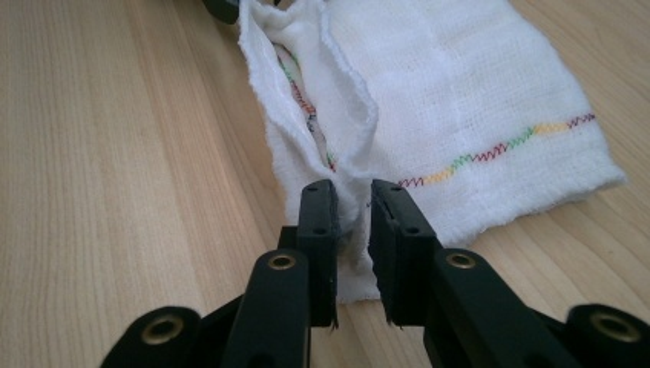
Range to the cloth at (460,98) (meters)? 0.141
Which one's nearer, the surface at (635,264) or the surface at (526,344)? surface at (526,344)
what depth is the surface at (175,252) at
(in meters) 0.128
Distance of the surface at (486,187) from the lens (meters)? 0.132
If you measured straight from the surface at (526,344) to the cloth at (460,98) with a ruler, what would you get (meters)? 0.114
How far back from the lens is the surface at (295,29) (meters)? 0.145
